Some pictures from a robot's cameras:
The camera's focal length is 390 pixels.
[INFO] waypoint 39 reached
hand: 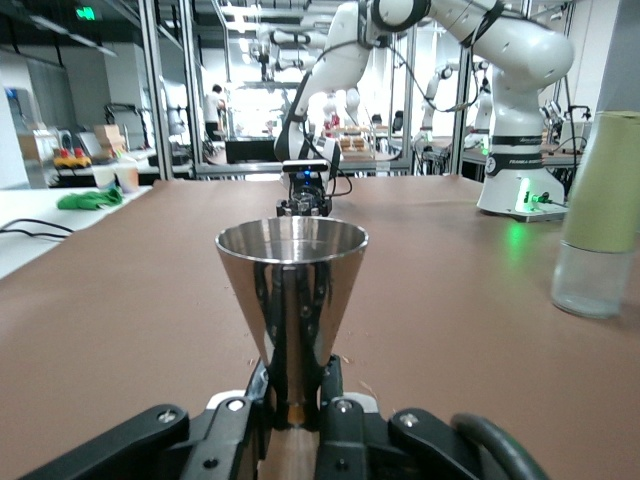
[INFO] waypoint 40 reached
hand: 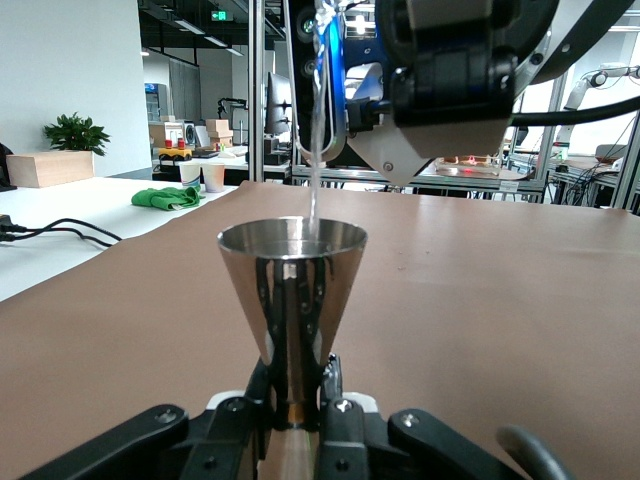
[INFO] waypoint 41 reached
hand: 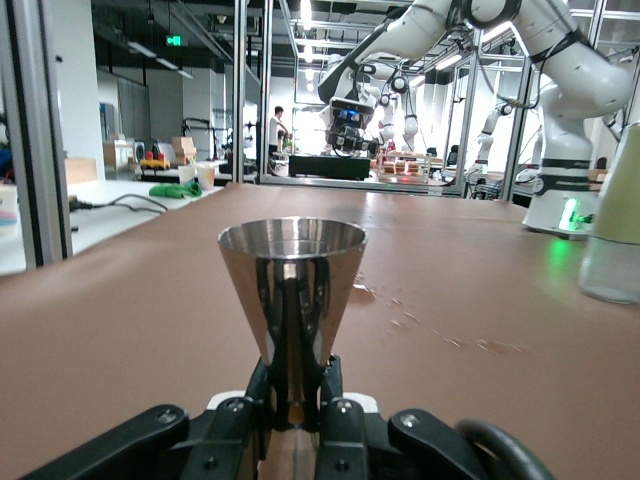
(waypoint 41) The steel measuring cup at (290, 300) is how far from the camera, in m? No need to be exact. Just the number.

0.10

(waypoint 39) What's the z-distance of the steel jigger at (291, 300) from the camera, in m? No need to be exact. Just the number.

0.10

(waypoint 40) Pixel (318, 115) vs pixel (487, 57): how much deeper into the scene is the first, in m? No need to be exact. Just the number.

0.03

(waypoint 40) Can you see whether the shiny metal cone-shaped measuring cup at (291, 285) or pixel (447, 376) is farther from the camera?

pixel (447, 376)

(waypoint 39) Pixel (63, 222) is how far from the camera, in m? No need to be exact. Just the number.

0.96

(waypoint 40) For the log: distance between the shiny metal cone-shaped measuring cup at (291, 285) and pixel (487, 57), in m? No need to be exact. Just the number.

0.12

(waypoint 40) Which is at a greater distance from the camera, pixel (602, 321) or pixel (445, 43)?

pixel (602, 321)

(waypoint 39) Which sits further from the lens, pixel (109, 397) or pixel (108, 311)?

pixel (108, 311)

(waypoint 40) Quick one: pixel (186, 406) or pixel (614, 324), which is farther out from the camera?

pixel (614, 324)

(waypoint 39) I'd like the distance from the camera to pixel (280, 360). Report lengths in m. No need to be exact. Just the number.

0.11

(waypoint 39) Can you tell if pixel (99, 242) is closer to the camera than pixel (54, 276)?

no

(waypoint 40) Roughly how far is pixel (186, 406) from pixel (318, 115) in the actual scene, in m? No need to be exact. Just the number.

0.25

